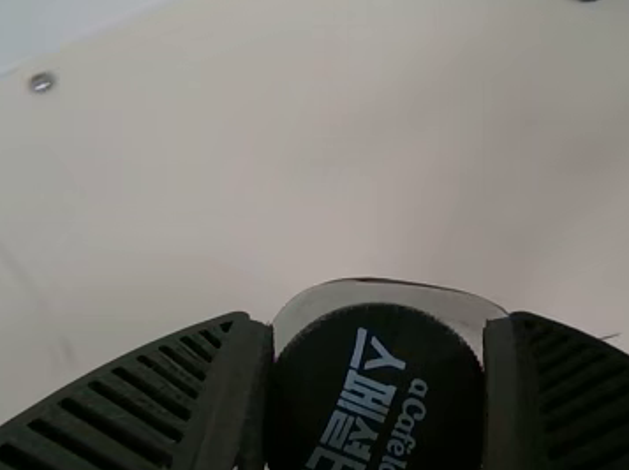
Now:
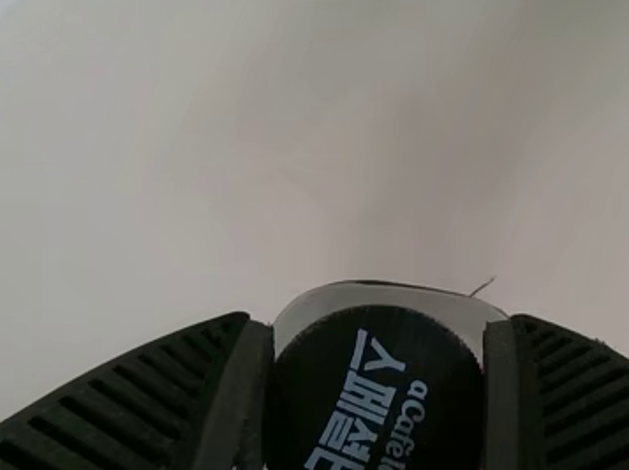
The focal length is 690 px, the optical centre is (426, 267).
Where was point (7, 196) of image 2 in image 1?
[223, 113]
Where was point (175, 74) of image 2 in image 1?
[397, 58]
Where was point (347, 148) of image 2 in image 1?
[527, 175]
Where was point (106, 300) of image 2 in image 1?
[278, 231]
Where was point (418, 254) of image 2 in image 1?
[560, 289]
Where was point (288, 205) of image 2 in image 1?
[459, 205]
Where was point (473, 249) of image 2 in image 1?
[609, 302]
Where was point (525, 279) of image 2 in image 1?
out of view
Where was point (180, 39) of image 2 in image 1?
[411, 29]
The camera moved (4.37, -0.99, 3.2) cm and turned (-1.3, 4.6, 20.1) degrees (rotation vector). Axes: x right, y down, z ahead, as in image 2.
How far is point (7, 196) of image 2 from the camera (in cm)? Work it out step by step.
Match in image 1: (223, 113)
Lens distortion: small
Corrected for the turn = (223, 113) rotated by (1.3, -4.6, -20.1) degrees = (116, 184)
Parallax in x = 116 − 7 = 109 px
Pixels from centre = 116 − 426 = -310 px
Depth = (focal length × move right − pixels from centre × move ahead) ÷ parallax = (690 × 4.37 − (-310) × 3.2) ÷ 109 = (3015.3 − (-992)) ÷ 109 = 4007.3 ÷ 109 = 36.8 cm
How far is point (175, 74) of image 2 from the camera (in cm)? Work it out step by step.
Match in image 1: (397, 58)
Lens distortion: small
Corrected for the turn = (397, 58) rotated by (1.3, -4.6, -20.1) degrees = (268, 72)
Parallax in x = 268 − 175 = 93 px
Pixels from centre = 268 − 426 = -158 px
Depth = (focal length × move right − pixels from centre × move ahead) ÷ parallax = (690 × 4.37 − (-158) × 3.2) ÷ 93 = (3015.3 − (-505.6)) ÷ 93 = 3520.9 ÷ 93 = 37.9 cm
